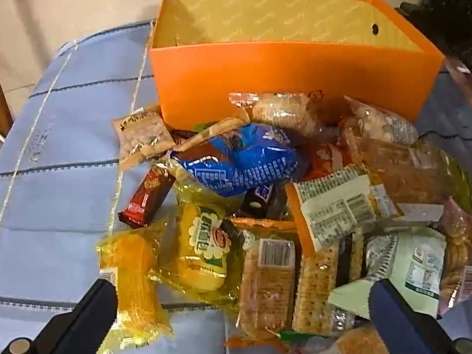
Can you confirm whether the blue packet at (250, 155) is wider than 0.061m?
No.
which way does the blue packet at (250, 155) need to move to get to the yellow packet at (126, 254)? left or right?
left
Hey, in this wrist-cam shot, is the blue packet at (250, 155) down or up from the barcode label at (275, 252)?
up
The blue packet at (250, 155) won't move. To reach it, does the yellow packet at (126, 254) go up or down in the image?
up
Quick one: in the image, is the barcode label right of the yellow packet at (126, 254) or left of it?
right
